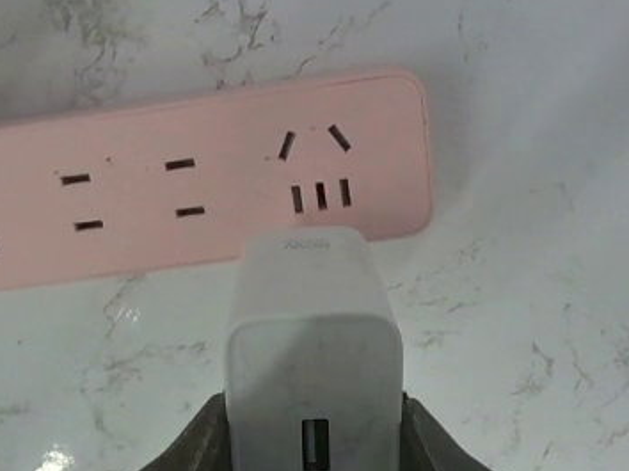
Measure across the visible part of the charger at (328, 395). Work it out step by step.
Physical size: about 3.2 cm
Opposite edges: (226, 395), (400, 395)
Apparent size = 400 - 226 = 174 px
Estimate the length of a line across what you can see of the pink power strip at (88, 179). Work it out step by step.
Physical size: about 4.3 cm
Opposite edges: (80, 114), (102, 274)
Apparent size = sqrt((102 - 80)^2 + (274 - 114)^2) = 162 px
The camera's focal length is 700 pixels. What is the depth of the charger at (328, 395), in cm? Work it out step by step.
Depth = focal length * physical size / apparent size = 700 * 3.2 / 174 = 12.9 cm
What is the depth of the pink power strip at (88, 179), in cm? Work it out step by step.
Depth = focal length * physical size / apparent size = 700 * 4.3 / 162 = 18.6 cm
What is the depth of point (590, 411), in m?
0.247
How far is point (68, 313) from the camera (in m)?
0.229
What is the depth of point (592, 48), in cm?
19.4
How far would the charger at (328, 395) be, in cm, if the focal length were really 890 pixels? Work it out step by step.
Depth = focal length * physical size / apparent size = 890 * 3.2 / 174 = 16.4 cm
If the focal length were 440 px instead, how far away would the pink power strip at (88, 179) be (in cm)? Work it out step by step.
Depth = focal length * physical size / apparent size = 440 * 4.3 / 162 = 11.7 cm
